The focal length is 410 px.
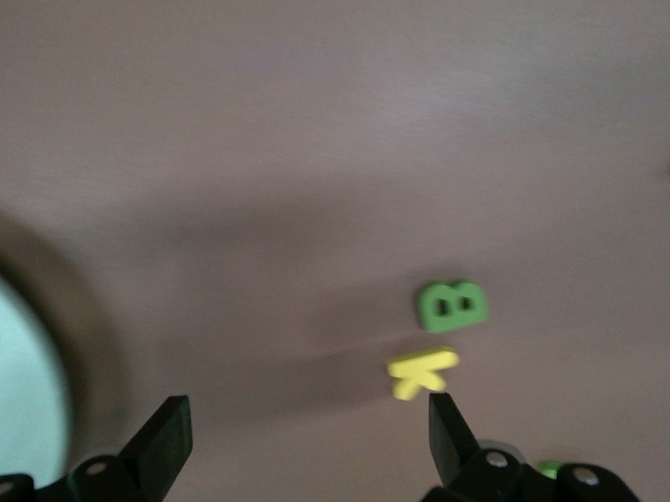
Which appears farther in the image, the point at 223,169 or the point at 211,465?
the point at 211,465

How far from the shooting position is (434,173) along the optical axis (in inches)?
7.71

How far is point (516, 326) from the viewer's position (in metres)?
0.216

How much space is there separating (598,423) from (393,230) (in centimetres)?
16.5

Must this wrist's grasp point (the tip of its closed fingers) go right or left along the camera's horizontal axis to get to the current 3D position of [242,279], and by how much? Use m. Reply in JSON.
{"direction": "left", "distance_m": 0.037}

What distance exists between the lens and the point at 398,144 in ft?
0.631

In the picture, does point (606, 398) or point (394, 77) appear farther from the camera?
point (606, 398)

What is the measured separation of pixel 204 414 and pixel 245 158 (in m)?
0.141

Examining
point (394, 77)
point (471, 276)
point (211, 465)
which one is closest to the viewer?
point (394, 77)

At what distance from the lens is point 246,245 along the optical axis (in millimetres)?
201

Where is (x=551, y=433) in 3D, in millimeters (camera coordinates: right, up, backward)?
(123, -104, -231)

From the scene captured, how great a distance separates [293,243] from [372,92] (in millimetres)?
80

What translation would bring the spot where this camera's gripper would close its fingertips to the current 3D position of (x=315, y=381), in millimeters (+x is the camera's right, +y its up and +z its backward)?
(-1, -10, -56)

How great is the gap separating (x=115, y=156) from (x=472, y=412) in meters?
0.229

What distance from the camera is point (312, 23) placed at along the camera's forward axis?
7.06 inches

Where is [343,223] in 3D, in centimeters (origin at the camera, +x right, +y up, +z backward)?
(0.3, 1.4, -20.0)

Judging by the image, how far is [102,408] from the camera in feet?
0.720

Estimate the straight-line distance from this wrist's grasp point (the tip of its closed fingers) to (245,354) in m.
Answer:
0.064

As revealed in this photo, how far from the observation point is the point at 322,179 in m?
0.195

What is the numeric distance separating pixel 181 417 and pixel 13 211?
0.459ft

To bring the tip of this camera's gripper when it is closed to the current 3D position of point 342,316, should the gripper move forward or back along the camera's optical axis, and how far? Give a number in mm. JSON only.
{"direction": "forward", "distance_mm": 48}

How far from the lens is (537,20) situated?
0.181m

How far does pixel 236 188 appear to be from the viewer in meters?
0.195

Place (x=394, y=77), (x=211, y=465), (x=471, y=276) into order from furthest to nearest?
(x=211, y=465)
(x=471, y=276)
(x=394, y=77)

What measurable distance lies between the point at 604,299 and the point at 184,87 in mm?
236

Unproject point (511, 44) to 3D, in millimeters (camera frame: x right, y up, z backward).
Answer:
(79, 95, -183)
